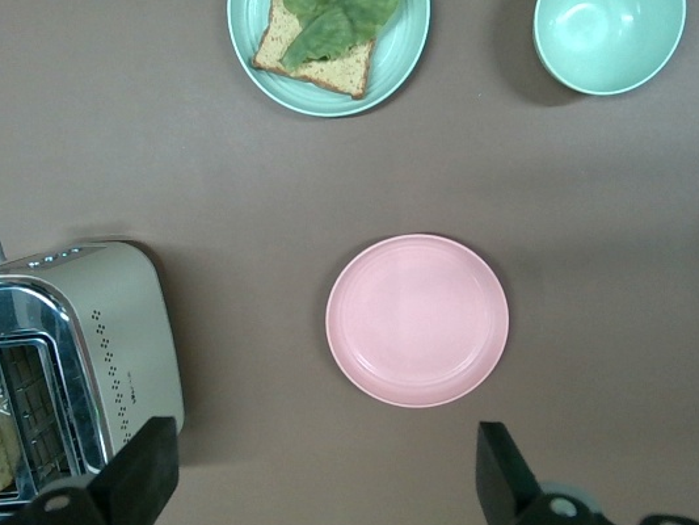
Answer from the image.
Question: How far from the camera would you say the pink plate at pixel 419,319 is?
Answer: Close to 22.6 inches.

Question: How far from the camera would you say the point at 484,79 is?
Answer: Close to 20.3 inches.

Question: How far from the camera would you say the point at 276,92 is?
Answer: Close to 20.4 inches.

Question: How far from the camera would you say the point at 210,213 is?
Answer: Close to 22.3 inches.

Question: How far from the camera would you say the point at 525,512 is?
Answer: Close to 4.2 inches.

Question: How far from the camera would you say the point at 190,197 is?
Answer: Close to 22.2 inches.

